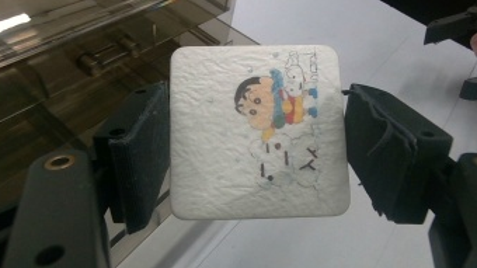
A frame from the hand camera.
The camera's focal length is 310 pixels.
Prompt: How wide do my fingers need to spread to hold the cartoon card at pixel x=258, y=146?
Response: 6.1 centimetres

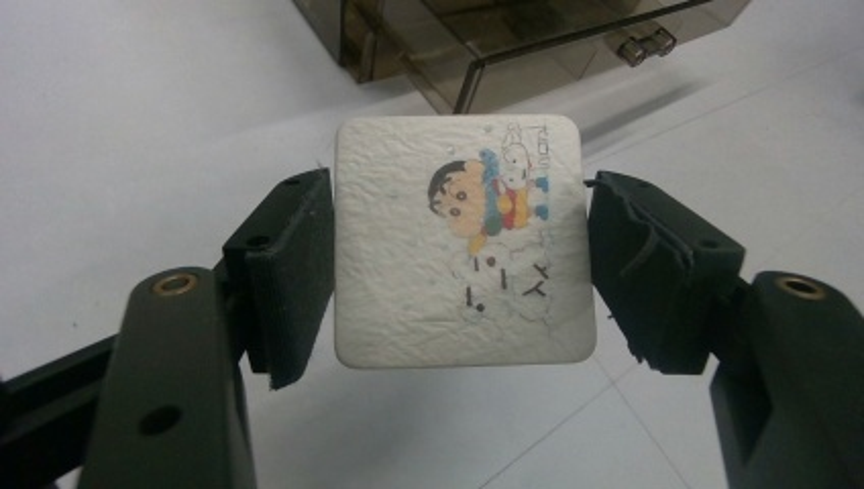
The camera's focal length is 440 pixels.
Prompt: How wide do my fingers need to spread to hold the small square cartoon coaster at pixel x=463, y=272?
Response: 5.9 centimetres

